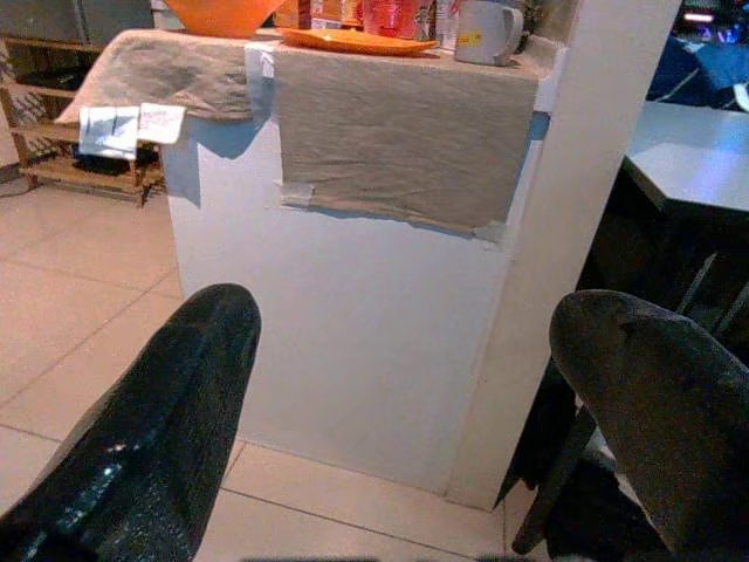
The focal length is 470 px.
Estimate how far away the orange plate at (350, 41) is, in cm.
63.1
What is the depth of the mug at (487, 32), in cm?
62.9
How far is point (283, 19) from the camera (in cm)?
99.7
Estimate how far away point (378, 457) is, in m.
0.94
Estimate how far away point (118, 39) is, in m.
0.63
